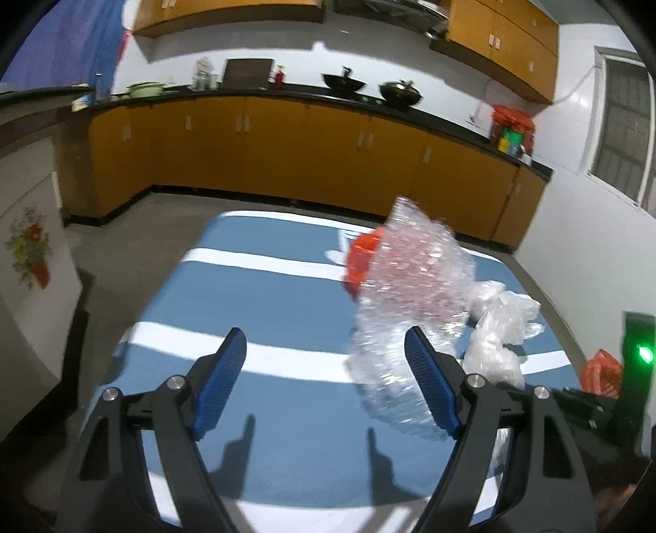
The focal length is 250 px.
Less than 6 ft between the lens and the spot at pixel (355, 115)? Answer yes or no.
yes

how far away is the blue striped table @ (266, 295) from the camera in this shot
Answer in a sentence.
Its depth is about 0.9 ft.

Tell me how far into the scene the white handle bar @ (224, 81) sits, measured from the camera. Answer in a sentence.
I don't see the white handle bar anywhere in the frame.

